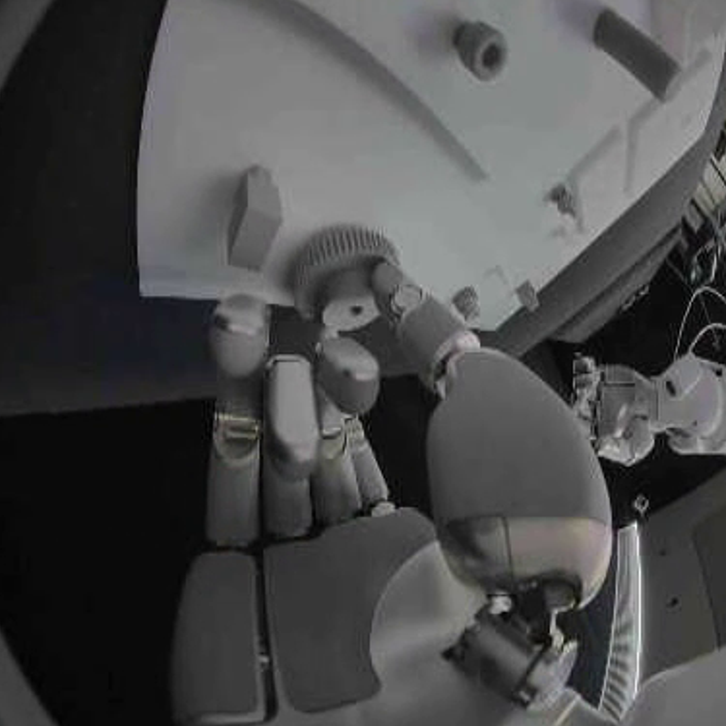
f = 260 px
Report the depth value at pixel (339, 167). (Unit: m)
0.095 m
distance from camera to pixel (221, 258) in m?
0.107 m
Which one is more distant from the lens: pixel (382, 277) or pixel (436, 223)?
pixel (436, 223)
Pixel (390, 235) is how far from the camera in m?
0.136 m
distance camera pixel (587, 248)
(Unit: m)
0.251 m
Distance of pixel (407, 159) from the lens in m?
0.101 m
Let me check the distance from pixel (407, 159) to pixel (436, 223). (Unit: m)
0.046 m
